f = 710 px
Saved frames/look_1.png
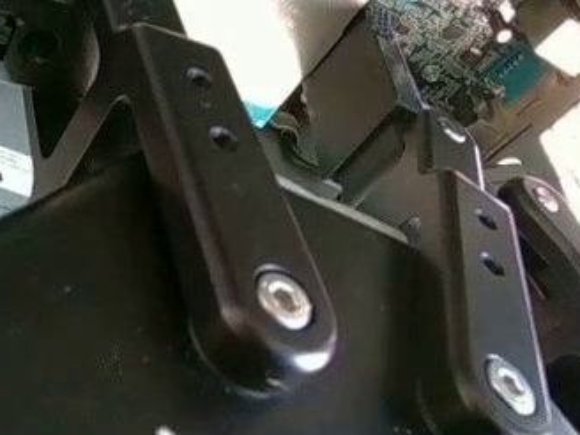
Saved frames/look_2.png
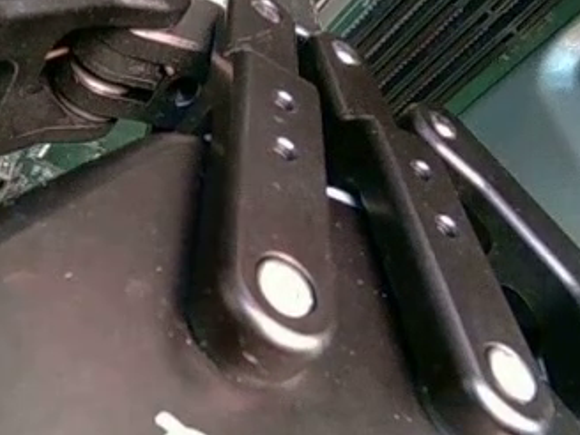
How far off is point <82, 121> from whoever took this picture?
10.2 centimeters
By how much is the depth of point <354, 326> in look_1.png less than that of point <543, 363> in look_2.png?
2.4 centimeters
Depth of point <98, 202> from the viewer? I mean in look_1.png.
6.7 centimeters
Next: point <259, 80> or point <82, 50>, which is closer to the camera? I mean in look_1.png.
point <82, 50>
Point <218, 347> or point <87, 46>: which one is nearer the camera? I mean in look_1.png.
point <218, 347>
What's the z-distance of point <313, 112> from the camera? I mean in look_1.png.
14.2 centimeters
